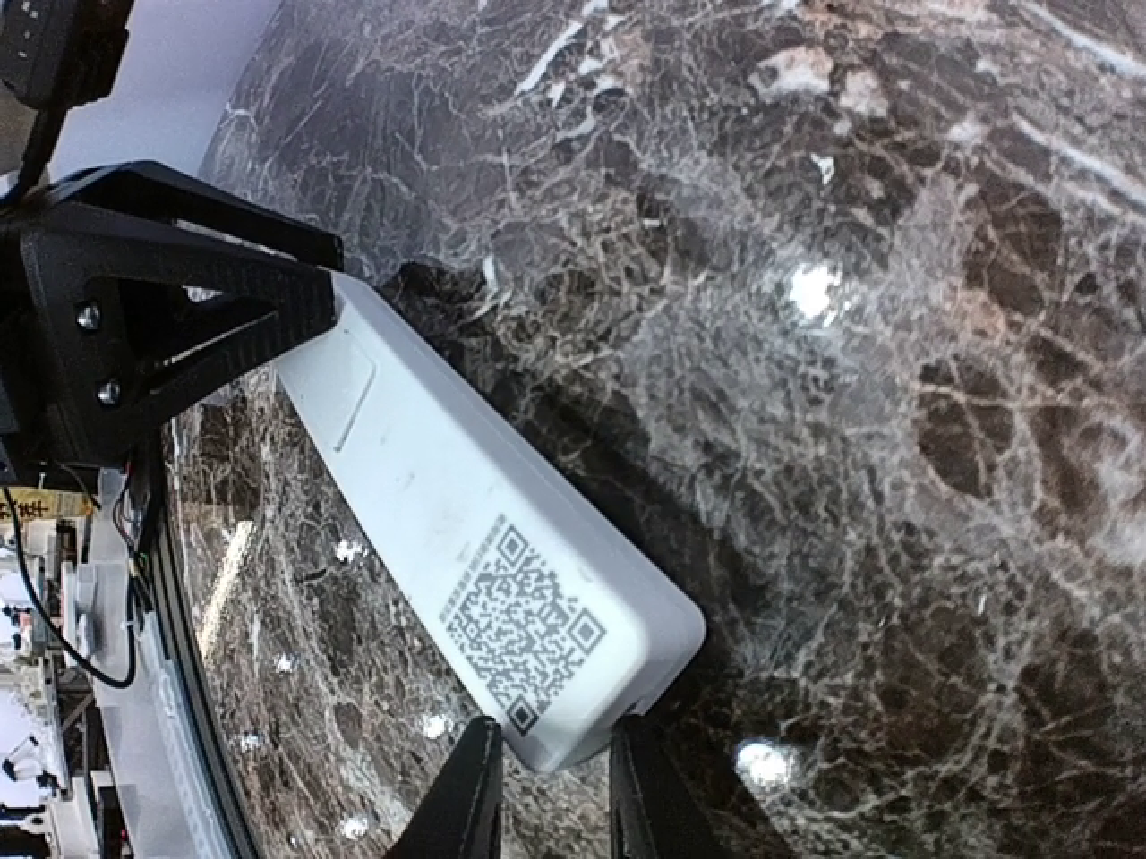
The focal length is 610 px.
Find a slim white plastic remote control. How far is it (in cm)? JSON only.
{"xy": [559, 625], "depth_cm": 8.9}
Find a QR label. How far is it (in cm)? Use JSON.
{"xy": [523, 634], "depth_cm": 9.3}
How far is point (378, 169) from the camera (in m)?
0.193
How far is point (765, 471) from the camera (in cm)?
9.2
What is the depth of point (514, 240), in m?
0.139
